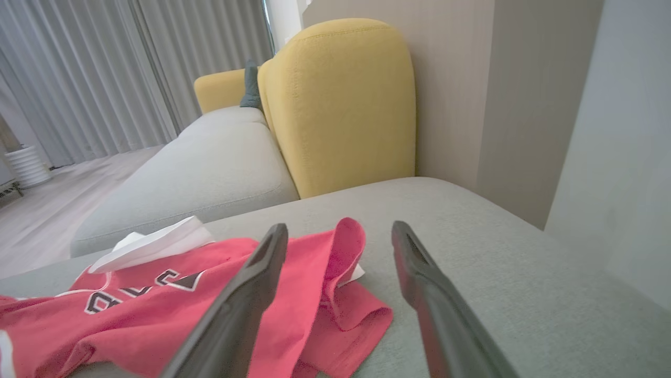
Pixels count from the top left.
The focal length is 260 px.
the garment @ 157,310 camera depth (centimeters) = 23.7
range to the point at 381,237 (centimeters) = 35.1
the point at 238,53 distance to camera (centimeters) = 318.5
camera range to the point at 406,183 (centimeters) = 52.6
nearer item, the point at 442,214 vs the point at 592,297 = point at 592,297
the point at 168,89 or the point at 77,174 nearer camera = point at 77,174
